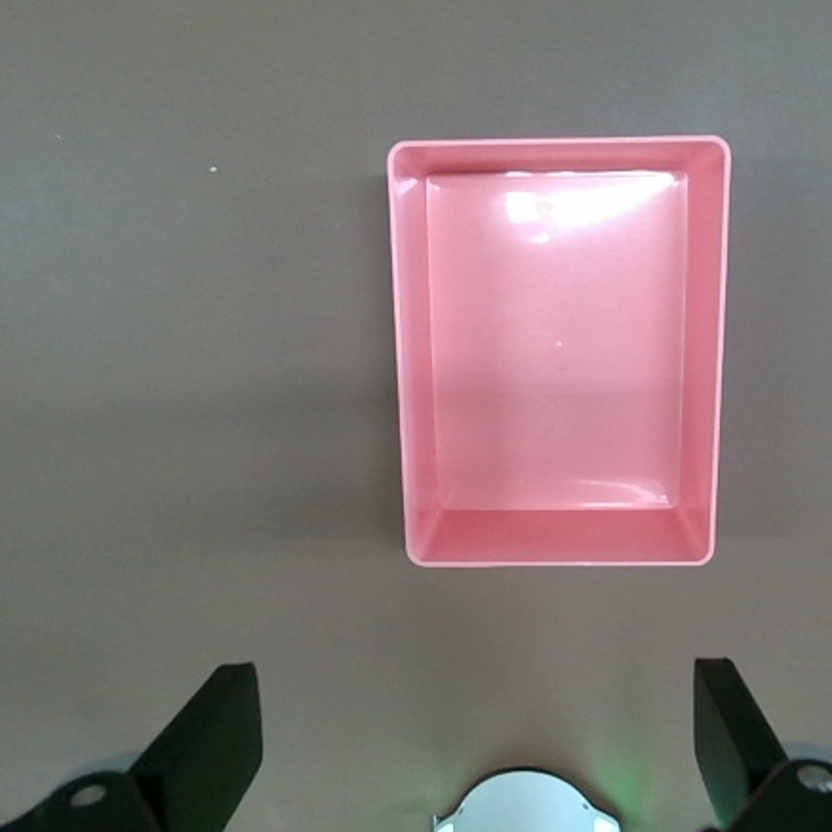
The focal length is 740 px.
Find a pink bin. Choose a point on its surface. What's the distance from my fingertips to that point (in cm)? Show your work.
Where the fingertips would meet: pixel (477, 672), depth ≈ 16.4 cm
Pink bin: pixel (562, 259), depth ≈ 62.5 cm
Forward = object depth - fingertip depth = 62.5 - 16.4 = 46.1 cm
Right of the fingertips ≈ 4.2 cm
Down from the fingertips ≈ -18.2 cm
Distance = sqrt(forward^2 + right^2 + down^2) = sqrt(46.1^2 + 4.2^2 + (-18.2)^2) = 49.7 cm
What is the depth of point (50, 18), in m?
0.595
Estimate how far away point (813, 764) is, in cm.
10.5
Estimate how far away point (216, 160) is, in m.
0.616
